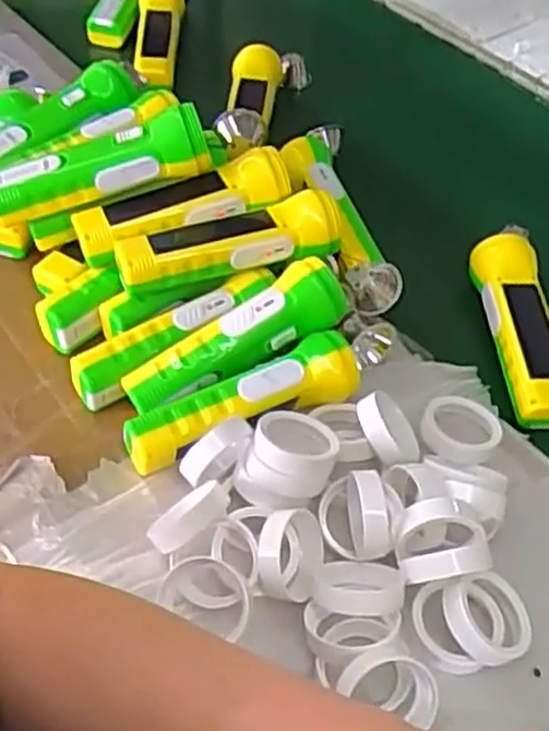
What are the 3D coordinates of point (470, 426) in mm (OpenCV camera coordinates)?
(133, 41, 538)

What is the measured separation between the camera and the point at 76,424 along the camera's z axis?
51.2cm

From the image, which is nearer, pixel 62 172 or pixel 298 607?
pixel 298 607

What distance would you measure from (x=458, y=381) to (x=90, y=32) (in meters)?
0.442

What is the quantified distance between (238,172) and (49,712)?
14.21 inches

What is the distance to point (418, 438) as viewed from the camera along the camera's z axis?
0.530m

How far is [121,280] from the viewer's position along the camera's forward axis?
0.516 m

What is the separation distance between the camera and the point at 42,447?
19.60 inches

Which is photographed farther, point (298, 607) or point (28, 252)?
point (28, 252)

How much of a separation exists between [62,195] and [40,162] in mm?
25

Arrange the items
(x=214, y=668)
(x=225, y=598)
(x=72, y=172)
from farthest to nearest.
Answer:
(x=72, y=172)
(x=225, y=598)
(x=214, y=668)

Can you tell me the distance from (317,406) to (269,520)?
0.353 feet

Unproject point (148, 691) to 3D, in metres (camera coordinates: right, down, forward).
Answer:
(-0.051, 0.133, 0.312)

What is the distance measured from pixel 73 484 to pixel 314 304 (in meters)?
0.195

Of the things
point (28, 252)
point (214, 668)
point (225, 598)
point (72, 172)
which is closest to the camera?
point (214, 668)

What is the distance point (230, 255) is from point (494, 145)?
36.1 centimetres

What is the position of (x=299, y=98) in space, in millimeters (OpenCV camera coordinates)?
(23, -253, 755)

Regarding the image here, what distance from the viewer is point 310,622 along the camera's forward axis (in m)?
0.433

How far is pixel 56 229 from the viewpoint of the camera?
53.1 centimetres

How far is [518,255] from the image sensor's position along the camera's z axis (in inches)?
23.73

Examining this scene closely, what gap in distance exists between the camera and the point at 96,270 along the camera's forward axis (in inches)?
21.01

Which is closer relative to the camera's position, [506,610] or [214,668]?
[214,668]

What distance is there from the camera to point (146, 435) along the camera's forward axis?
0.469 m
